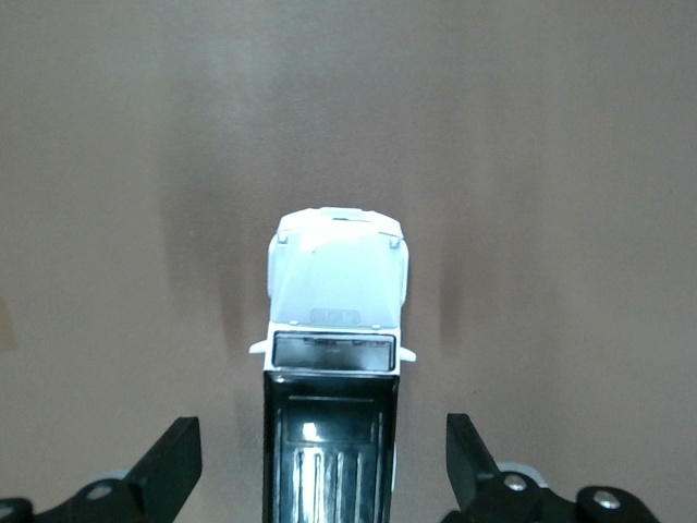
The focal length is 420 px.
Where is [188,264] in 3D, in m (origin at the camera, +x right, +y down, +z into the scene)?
(-0.068, -0.001, 0.175)

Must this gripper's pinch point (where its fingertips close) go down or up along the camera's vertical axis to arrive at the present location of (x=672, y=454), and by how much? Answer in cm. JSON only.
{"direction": "down", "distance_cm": 2.4}

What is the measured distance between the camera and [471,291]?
17.9cm

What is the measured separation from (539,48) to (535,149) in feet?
0.128

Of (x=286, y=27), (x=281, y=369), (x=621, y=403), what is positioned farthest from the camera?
(x=621, y=403)

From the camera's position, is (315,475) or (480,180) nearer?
(315,475)

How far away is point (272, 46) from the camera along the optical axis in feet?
0.537

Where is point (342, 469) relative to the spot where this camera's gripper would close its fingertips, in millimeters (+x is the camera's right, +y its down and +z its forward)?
(7, 4, -27)

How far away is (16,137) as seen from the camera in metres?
0.167

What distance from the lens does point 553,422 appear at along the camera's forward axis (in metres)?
0.188

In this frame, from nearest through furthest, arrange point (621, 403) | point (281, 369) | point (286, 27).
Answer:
1. point (281, 369)
2. point (286, 27)
3. point (621, 403)

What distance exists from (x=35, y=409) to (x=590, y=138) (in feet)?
0.862

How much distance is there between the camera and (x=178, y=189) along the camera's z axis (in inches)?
6.73

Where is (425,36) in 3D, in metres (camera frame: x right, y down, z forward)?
(0.029, -0.090, 0.164)

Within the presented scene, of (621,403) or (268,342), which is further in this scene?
(621,403)

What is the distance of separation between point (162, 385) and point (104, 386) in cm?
2.6

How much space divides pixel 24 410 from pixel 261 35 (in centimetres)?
18.9

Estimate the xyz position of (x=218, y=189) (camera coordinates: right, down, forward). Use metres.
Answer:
(-0.054, -0.031, 0.171)

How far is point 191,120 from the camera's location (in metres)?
0.167

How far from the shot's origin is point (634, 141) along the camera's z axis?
0.171m

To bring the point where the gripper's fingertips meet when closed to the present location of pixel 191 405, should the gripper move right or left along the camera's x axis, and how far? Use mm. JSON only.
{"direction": "left", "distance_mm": 60}

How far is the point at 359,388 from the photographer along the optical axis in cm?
13.5

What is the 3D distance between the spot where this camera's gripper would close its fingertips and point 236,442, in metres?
0.050

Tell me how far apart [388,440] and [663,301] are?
0.137 m

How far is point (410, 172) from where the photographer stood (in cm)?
17.1

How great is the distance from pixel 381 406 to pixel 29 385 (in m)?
0.157

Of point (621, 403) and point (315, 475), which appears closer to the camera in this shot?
point (315, 475)
